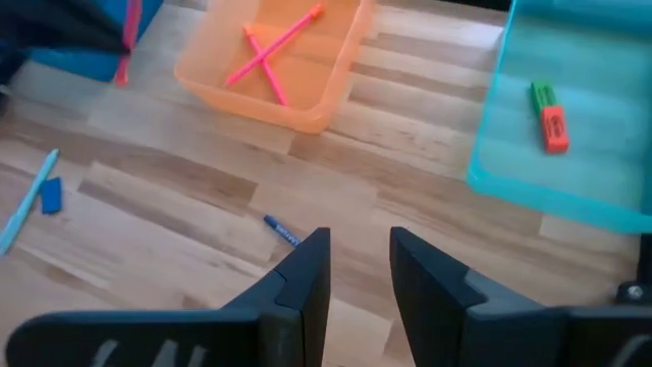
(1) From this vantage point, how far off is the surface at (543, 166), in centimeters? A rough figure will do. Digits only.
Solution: 36
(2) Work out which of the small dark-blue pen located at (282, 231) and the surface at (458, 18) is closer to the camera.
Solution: small dark-blue pen located at (282, 231)
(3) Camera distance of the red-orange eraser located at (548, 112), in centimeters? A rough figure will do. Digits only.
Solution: 36
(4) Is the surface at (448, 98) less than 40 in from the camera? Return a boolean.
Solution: True
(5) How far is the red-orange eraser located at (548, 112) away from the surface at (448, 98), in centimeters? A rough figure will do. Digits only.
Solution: 11
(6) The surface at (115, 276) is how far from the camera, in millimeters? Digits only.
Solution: 382
